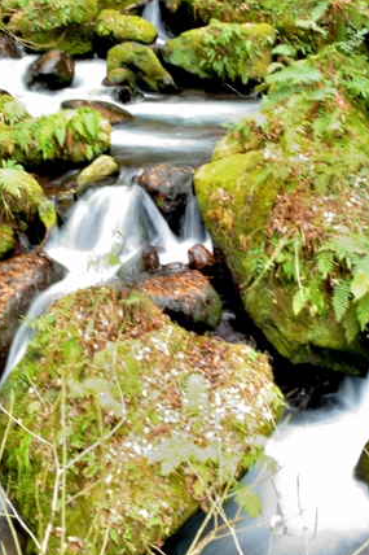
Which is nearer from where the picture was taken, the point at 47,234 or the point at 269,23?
the point at 47,234

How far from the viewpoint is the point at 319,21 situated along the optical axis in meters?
9.65

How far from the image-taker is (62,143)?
8158mm

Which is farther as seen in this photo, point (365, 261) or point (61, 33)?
point (61, 33)

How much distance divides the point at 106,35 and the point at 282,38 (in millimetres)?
2304

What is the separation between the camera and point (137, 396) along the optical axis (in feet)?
18.5

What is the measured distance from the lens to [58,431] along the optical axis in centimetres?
544

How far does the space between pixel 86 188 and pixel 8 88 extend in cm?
287

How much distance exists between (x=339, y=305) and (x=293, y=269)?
456 mm

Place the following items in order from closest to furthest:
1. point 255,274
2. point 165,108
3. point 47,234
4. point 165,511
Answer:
point 165,511, point 255,274, point 47,234, point 165,108

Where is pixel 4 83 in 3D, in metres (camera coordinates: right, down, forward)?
(-2.17, -2.34, 10.11)

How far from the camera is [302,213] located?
6.39m

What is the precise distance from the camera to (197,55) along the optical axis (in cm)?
1004

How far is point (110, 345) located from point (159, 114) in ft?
14.8

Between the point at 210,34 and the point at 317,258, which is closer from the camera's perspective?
the point at 317,258

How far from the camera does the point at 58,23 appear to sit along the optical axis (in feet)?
34.8

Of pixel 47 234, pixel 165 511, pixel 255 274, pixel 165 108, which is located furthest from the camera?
pixel 165 108

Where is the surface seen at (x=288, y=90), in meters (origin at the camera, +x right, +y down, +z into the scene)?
(0.90, -1.62, 7.22)

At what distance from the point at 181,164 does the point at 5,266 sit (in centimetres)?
209

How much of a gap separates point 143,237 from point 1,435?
236 cm

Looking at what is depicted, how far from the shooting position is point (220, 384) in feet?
19.1

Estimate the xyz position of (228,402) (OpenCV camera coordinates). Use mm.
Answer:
(291, 805, 5751)

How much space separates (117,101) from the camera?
32.1ft
